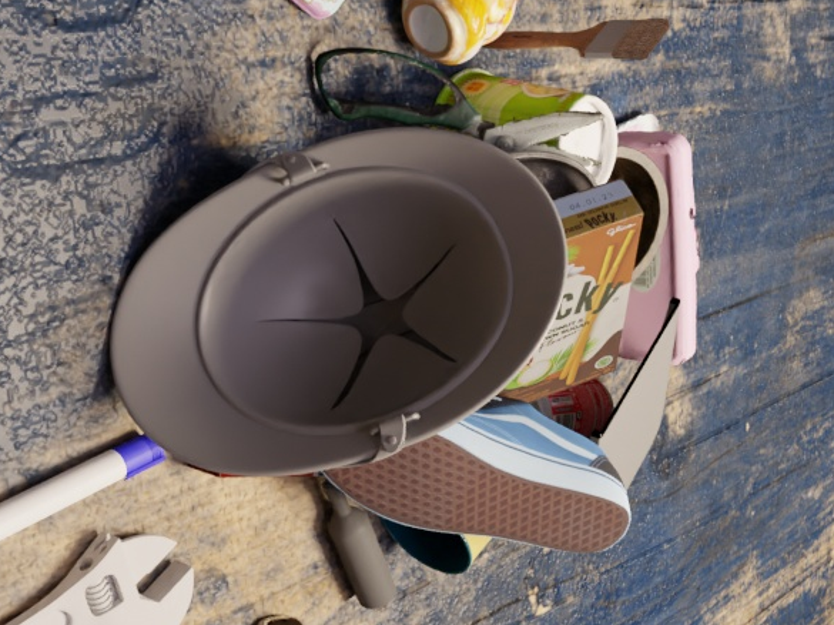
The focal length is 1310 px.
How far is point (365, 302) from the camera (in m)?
0.733
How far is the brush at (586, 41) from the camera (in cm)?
90.8
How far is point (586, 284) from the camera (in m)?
0.883
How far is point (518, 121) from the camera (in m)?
0.883
